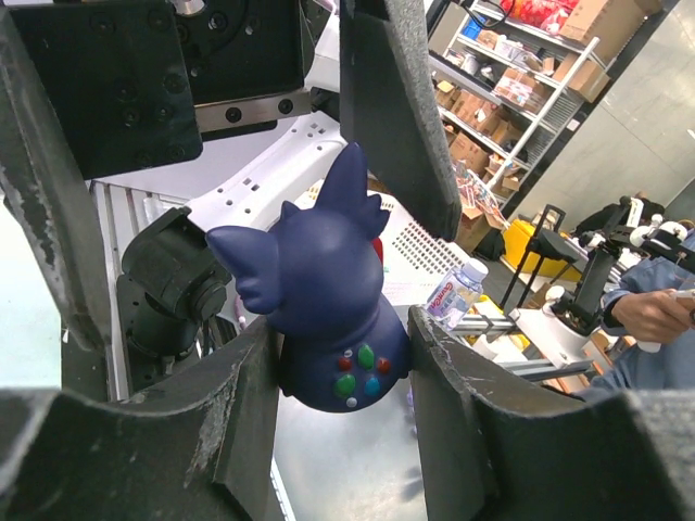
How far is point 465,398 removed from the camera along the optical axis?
0.272 ft

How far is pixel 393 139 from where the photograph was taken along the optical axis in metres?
0.118

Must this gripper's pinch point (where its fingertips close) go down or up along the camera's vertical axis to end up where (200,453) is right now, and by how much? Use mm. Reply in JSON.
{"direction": "down", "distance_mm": 18}

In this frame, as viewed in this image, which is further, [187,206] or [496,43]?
[496,43]

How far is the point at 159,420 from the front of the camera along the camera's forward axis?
0.203ft

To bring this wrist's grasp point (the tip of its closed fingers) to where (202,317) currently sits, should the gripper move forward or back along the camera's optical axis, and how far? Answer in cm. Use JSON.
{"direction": "forward", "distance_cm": 22.8}

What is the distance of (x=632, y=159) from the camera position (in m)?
4.117

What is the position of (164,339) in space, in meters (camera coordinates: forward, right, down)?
(0.412, -0.182, 0.073)

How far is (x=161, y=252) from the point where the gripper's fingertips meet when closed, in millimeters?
267

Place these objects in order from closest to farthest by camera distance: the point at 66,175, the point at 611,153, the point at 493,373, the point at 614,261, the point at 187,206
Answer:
the point at 493,373, the point at 66,175, the point at 187,206, the point at 614,261, the point at 611,153

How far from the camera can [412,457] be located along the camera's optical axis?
49.4 cm

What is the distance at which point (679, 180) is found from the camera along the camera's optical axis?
14.021 feet

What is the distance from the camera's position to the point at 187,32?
139 millimetres

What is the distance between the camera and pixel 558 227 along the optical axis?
2815 mm

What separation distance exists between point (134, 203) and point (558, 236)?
257.7 cm

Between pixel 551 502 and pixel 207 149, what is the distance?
2.271 feet

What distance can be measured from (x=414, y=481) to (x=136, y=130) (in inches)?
18.01

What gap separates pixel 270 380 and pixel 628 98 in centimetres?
478.2

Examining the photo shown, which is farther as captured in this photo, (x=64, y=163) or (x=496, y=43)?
(x=496, y=43)

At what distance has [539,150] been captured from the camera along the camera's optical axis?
4.070 metres

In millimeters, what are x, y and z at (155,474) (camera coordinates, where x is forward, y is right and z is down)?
(61, -28, 31)

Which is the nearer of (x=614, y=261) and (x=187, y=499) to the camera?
(x=187, y=499)

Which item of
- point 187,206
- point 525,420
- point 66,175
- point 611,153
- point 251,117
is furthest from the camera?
point 611,153

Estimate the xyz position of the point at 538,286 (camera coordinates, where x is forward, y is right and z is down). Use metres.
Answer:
(3.386, 1.497, 0.176)

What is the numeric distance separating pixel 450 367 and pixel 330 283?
3.7cm

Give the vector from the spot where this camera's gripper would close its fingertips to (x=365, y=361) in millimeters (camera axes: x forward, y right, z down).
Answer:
(-27, 6, 10)

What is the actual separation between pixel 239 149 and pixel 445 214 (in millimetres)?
640
